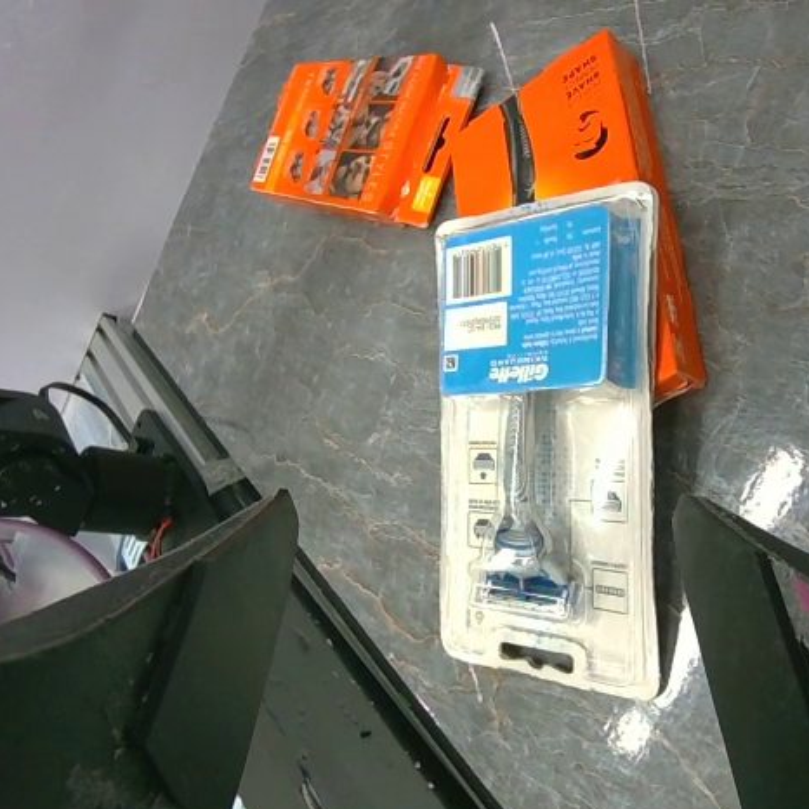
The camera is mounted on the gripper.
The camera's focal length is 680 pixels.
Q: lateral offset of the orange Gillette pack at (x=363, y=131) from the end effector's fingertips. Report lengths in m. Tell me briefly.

Looks like 0.077 m to the left.

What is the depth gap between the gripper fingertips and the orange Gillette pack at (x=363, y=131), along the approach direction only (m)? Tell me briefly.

0.330 m forward.

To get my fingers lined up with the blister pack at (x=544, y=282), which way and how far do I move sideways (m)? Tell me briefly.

Probably 0.023 m to the right.

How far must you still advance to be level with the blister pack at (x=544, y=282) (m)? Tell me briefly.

Close to 0.132 m.

